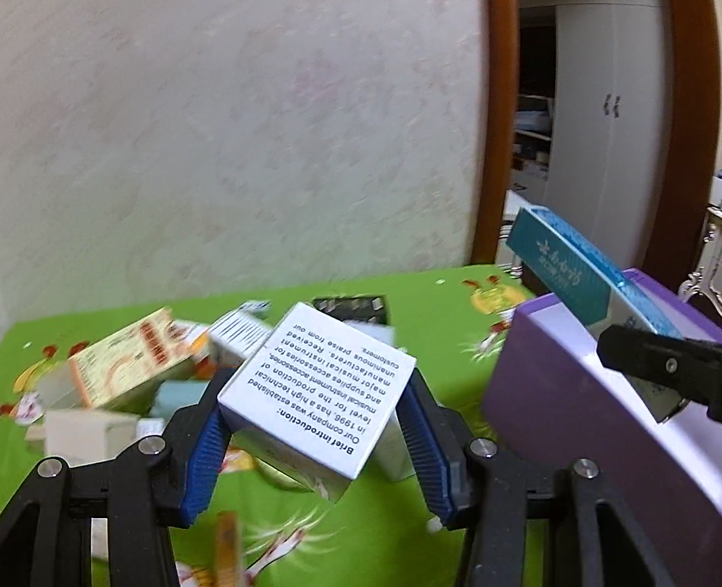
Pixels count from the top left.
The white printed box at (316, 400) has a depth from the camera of 9.1 cm.
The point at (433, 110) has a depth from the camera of 46.7 cm.
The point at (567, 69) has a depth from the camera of 161.7 cm.
